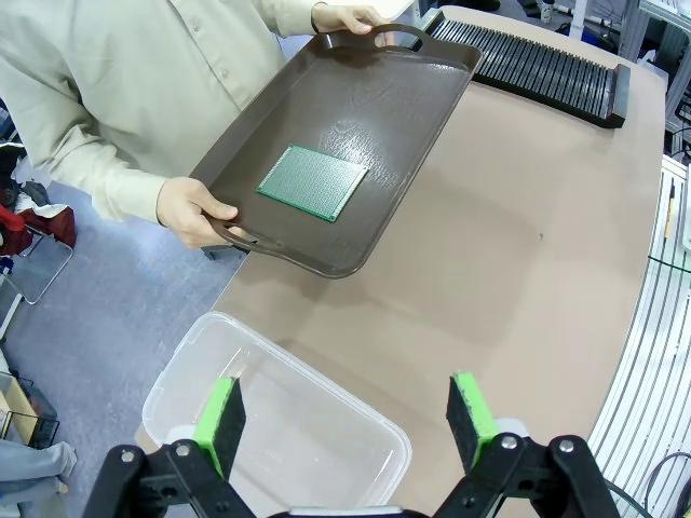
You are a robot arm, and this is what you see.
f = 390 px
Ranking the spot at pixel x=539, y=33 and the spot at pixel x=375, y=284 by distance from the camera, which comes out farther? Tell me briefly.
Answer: Farther: the spot at pixel x=539, y=33
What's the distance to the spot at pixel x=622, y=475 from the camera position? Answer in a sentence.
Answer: The spot at pixel x=622, y=475 sits about 47.7 centimetres away.
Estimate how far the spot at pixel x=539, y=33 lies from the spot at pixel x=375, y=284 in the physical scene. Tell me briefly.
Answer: About 70.1 centimetres apart.
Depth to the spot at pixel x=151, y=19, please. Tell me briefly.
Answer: Roughly 41.4 centimetres.
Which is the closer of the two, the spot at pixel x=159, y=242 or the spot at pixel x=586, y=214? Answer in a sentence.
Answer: The closer one is the spot at pixel x=586, y=214.
